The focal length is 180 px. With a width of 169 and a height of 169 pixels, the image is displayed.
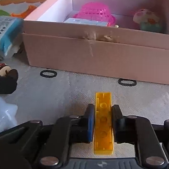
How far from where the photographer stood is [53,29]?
0.190m

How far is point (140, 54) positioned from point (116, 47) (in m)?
0.027

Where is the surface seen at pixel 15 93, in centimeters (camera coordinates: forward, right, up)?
(20.5, -8.3, -1.2)

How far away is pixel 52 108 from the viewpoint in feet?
0.621

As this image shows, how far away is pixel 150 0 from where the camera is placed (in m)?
0.305

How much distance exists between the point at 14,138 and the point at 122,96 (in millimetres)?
143

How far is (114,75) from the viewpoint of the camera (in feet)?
0.710

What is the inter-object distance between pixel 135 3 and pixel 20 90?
26.7 centimetres

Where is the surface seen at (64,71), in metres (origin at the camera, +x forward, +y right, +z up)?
(0.230, -0.026, 0.016)

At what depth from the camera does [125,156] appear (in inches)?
5.86

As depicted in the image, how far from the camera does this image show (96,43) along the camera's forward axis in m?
0.189

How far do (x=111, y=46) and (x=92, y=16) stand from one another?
0.453 feet

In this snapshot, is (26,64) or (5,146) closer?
(5,146)

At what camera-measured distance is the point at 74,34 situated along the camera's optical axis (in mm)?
189

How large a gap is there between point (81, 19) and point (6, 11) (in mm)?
223

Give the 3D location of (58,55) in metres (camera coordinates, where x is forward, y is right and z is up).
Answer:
(0.213, -0.032, 0.035)

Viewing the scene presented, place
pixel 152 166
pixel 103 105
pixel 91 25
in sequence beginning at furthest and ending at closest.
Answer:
1. pixel 91 25
2. pixel 103 105
3. pixel 152 166

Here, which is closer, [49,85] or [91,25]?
[91,25]

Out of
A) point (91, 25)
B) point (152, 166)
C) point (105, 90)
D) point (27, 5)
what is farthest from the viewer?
point (27, 5)

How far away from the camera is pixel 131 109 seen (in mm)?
186

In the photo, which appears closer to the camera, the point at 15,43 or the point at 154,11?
the point at 15,43

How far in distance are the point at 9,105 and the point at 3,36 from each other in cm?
11.3

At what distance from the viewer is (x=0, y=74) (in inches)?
7.27
